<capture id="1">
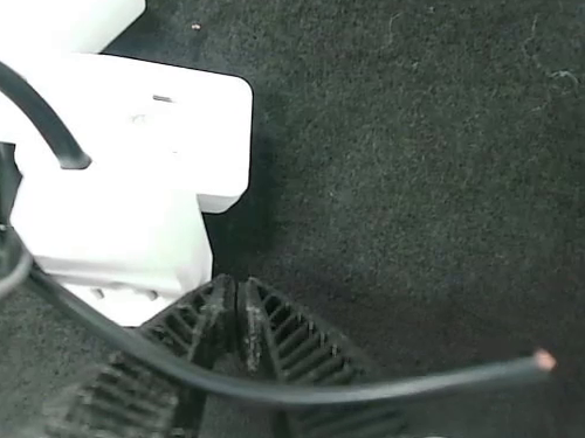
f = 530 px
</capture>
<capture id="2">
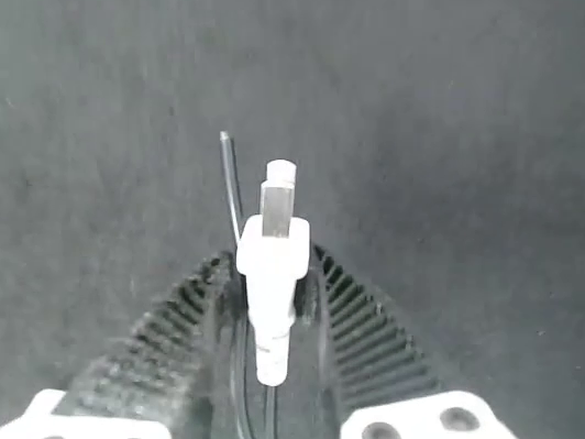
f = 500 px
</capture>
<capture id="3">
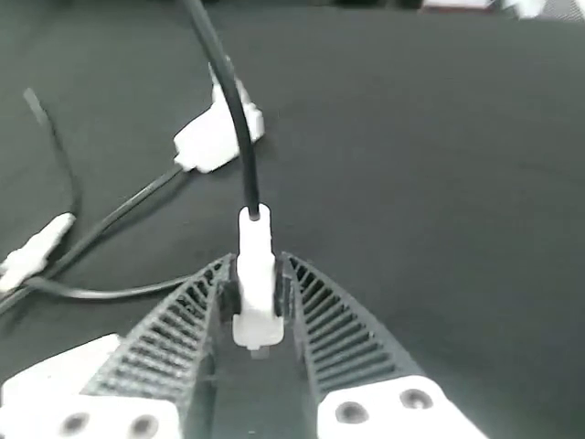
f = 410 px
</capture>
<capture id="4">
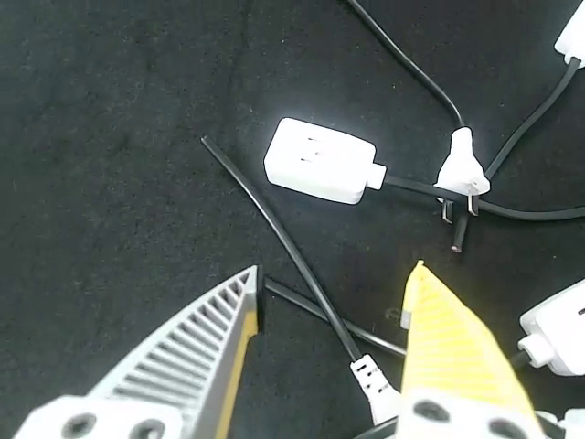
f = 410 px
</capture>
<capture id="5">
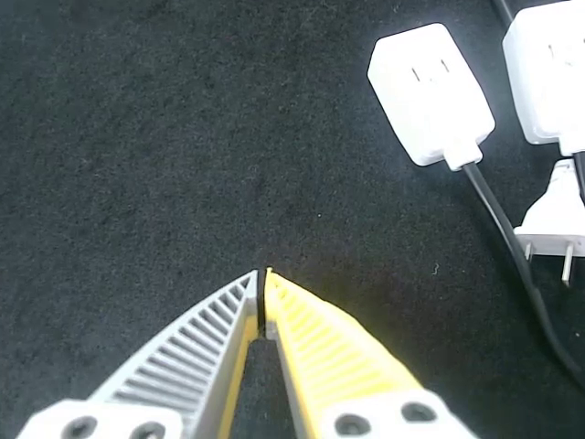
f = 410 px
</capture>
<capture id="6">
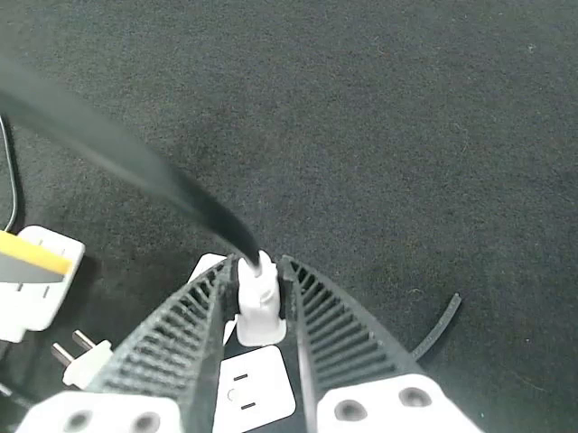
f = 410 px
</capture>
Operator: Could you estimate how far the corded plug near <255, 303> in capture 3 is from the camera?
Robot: approx. 12.6cm
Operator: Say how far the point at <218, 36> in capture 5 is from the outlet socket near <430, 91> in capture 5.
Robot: approx. 9.3cm
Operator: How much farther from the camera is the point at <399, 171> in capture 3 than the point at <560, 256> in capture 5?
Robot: 9.7cm
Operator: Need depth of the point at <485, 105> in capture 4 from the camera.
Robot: approx. 22.5cm
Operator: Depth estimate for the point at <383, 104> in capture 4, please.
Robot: approx. 22.9cm
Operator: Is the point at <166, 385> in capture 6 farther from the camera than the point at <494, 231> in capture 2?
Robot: no
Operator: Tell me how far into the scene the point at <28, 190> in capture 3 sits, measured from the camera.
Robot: approx. 26.3cm
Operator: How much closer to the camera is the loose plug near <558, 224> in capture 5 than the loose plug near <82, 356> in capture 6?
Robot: 4.7cm
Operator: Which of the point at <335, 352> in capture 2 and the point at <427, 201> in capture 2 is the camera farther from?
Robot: the point at <427, 201> in capture 2
